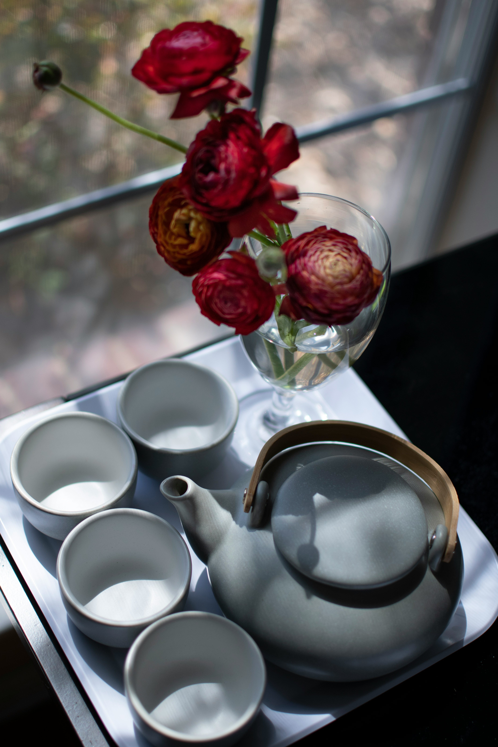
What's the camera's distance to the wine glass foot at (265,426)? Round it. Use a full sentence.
Looking through the camera, the wine glass foot at (265,426) is about 25 in away.
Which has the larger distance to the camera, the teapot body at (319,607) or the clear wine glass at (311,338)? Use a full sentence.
Between the teapot body at (319,607) and the clear wine glass at (311,338), the one lying at greater depth is the clear wine glass.
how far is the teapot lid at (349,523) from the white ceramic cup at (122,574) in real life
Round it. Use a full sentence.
Measured in 3D, the distance from the white ceramic cup at (122,574) to the teapot lid at (349,523) is 5 in.
